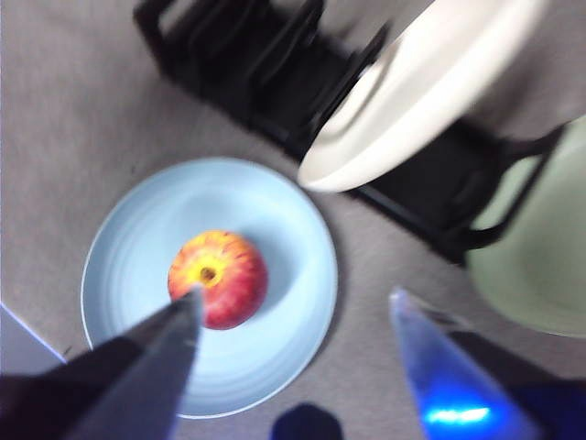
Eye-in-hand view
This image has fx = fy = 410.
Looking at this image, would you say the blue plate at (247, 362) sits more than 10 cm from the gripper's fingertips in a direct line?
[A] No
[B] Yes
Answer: B
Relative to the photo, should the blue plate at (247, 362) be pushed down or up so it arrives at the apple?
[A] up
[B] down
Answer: A
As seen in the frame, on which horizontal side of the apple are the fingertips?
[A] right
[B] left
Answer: A
